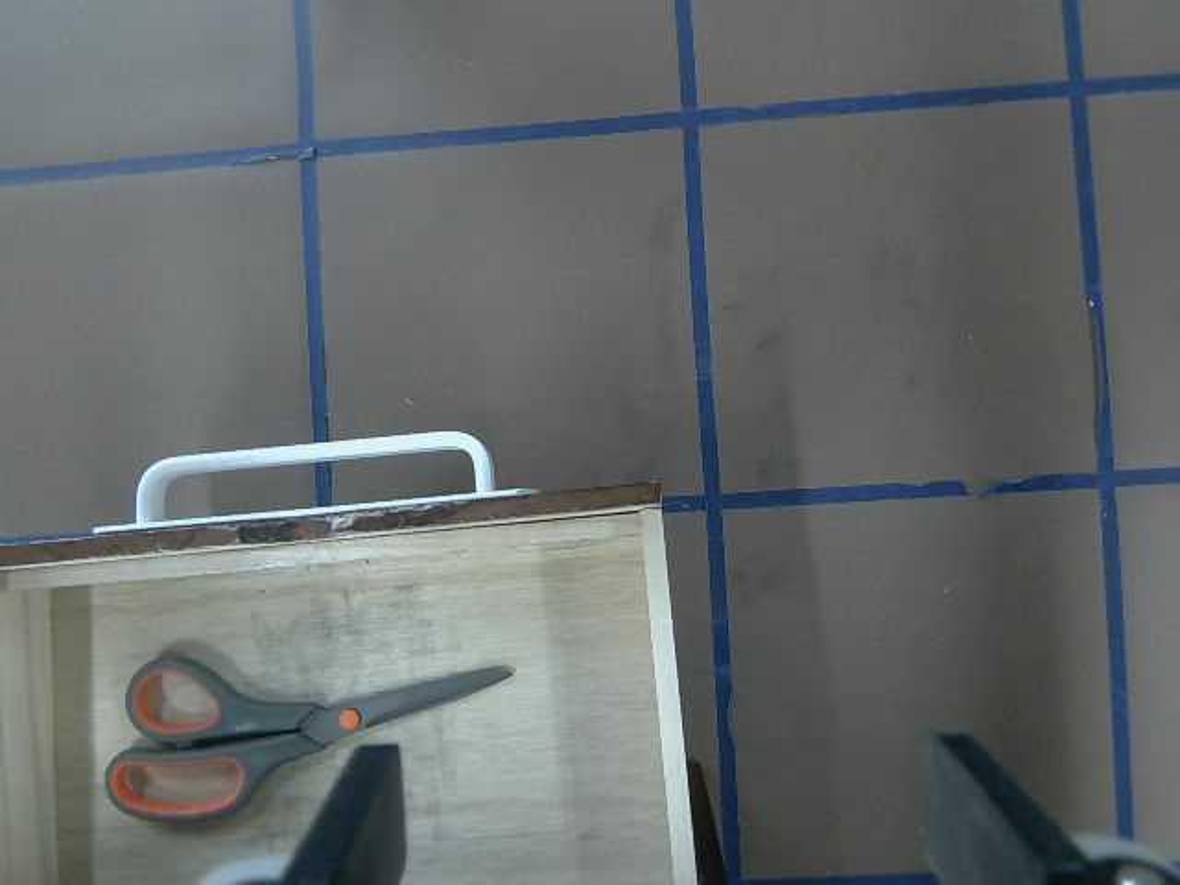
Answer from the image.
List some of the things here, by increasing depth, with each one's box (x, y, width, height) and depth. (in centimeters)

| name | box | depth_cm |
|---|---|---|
| wooden drawer | [0, 487, 695, 398] | 40.4 |
| gray and orange scissors | [105, 656, 408, 166] | 40.9 |

